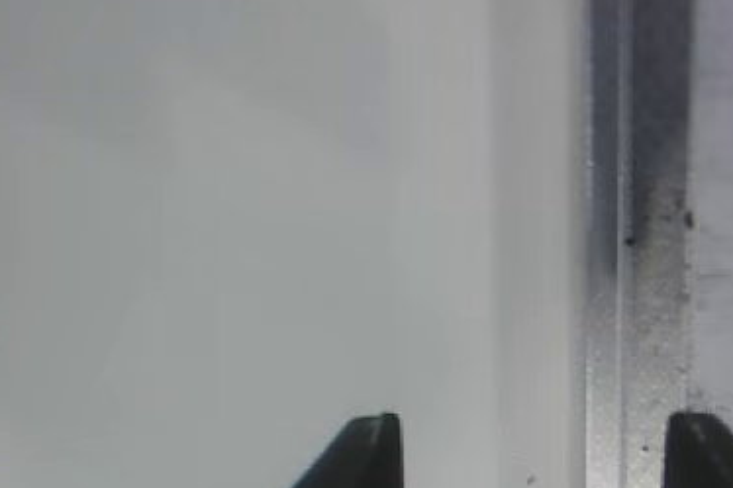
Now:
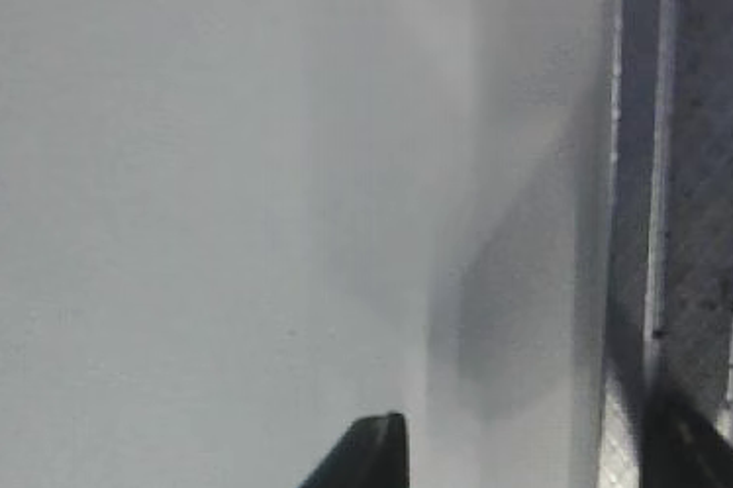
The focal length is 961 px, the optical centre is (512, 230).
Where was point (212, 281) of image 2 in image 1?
[285, 207]
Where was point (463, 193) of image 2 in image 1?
[477, 134]
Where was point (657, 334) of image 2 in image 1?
[627, 241]
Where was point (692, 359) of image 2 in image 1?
[656, 263]
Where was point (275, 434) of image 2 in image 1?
[332, 331]
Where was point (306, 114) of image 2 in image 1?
[358, 75]
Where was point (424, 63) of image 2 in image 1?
[446, 35]
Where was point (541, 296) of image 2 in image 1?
[538, 216]
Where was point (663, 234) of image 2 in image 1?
[630, 163]
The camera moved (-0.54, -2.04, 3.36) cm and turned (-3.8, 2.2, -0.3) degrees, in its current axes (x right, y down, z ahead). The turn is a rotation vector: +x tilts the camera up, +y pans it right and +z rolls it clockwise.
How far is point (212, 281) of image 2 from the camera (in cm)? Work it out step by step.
In image 1: (285, 207)
Lens distortion: small
With the camera's turn undone = (285, 207) rotated by (3.8, -2.2, 0.3) degrees = (245, 141)
Disparity in y = 141 - 281 = -140 px
Pixels from centre = 141 - 230 = -89 px
Depth = (focal length · move down - pixels from centre · move ahead) / disparity = (961 · (-2.04) - (-89) · 3.36) / (-140) = (-1960.44 - (-299.04)) / (-140) = -1661.4 / (-140) = 11.9 cm
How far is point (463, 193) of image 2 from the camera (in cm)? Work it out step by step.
In image 1: (477, 134)
Lens distortion: small
With the camera's turn undone = (477, 134) rotated by (3.8, -2.2, 0.3) degrees = (440, 69)
Disparity in y = 69 - 193 = -124 px
Pixels from centre = 69 - 230 = -161 px
Depth = (focal length · move down - pixels from centre · move ahead) / disparity = (961 · (-2.04) - (-161) · 3.36) / (-124) = (-1960.44 - (-540.96)) / (-124) = -1419.48 / (-124) = 11.4 cm
